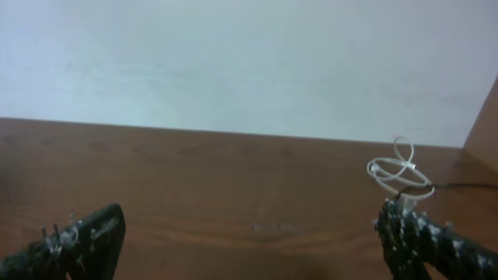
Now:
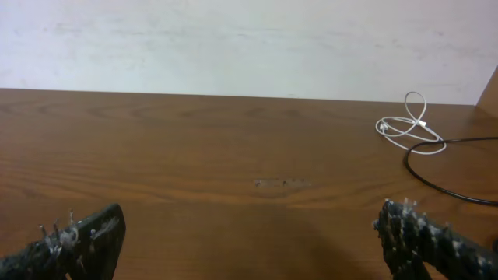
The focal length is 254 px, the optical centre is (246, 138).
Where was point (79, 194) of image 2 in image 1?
hidden
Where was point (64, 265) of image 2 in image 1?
on the gripper
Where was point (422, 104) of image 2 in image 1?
[410, 146]
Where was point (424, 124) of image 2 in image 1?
[413, 166]
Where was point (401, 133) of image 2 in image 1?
[391, 176]
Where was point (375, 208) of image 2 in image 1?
[366, 255]
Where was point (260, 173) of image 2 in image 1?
[255, 216]
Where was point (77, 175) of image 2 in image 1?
[75, 213]
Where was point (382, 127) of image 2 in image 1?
[373, 169]
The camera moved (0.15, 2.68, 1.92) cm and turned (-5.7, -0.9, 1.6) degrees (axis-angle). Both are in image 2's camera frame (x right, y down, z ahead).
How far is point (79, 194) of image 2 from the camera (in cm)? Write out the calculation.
Same point in image 1: hidden, so can't triangulate
Depth by eye ≈ 33.1 cm
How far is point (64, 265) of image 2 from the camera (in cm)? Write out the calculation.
Same point in image 1: it moves with the camera, so can't triangulate
Depth by eye ≈ 6.4 cm
